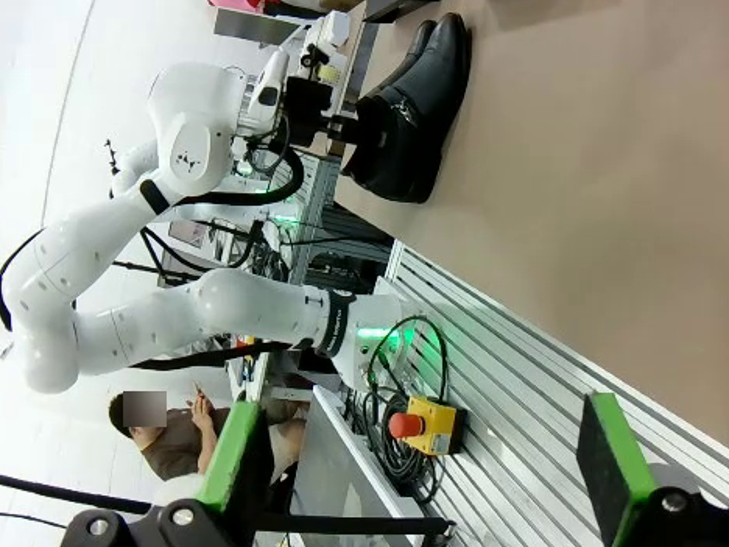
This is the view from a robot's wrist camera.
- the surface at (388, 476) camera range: 96 centimeters
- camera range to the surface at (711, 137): 33 centimeters
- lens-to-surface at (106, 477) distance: 308 centimeters
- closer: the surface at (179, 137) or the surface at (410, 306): the surface at (179, 137)
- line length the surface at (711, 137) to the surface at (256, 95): 53 centimeters
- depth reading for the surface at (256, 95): 68 centimeters
